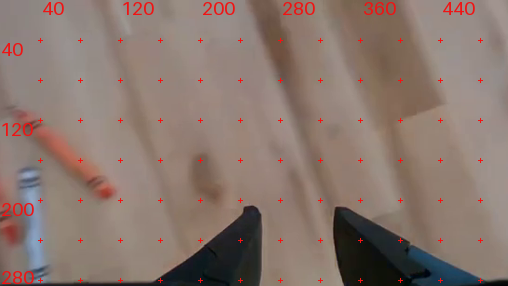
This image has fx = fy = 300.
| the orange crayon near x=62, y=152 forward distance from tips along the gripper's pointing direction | 9.6 cm |
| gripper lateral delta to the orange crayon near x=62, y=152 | 15.2 cm to the left |
